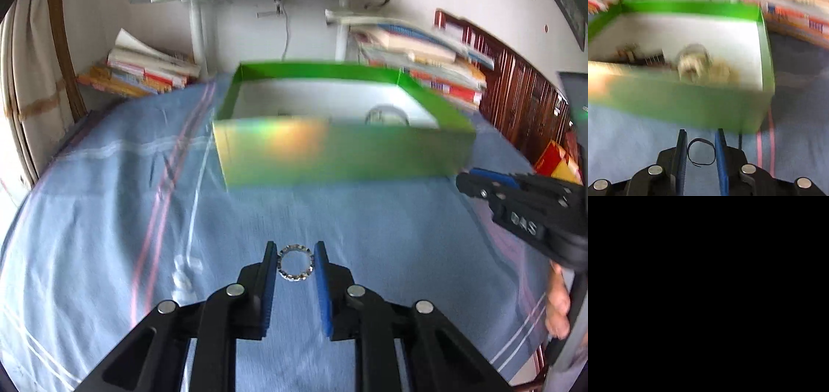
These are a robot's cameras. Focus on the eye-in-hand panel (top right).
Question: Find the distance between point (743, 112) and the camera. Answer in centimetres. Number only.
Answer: 16.0

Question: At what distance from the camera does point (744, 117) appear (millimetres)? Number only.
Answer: 165

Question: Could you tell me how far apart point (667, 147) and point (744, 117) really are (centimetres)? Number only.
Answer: 8.2

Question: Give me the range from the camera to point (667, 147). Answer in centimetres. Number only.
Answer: 17.8

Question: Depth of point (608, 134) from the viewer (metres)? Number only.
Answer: 0.183

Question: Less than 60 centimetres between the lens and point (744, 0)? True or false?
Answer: true

